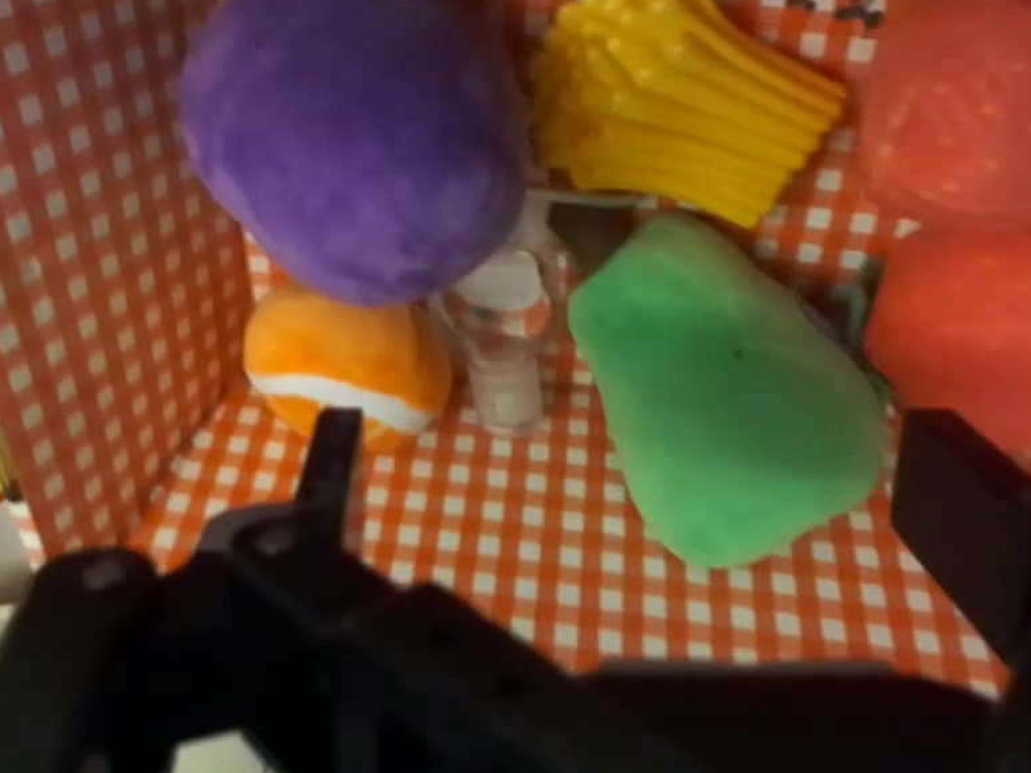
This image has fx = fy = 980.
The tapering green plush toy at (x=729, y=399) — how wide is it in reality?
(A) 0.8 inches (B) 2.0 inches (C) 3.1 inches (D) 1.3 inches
(C) 3.1 inches
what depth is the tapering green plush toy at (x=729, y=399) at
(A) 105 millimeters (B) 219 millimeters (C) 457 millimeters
(B) 219 millimeters
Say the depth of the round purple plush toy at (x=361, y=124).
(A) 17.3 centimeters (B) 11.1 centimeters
(A) 17.3 centimeters
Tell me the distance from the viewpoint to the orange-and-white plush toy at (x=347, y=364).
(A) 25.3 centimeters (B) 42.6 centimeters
(A) 25.3 centimeters
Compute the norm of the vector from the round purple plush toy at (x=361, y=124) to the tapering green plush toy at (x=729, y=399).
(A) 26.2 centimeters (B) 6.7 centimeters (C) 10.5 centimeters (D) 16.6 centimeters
(C) 10.5 centimeters
